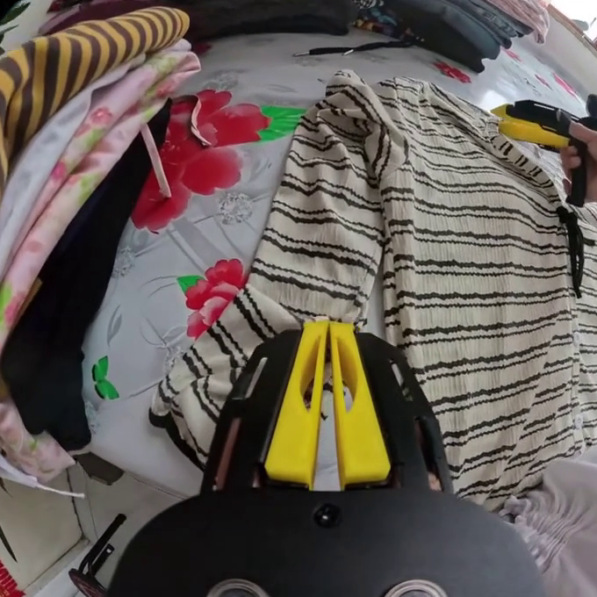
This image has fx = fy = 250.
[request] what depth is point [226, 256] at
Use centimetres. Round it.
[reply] 20 cm.
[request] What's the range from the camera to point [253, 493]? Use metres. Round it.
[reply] 0.05 m.
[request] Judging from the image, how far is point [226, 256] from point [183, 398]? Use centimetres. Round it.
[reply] 11 cm.
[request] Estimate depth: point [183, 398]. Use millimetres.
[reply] 150 mm.
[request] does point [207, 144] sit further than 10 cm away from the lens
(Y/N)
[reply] Y.
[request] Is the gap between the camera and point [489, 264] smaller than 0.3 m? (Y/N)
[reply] Y.
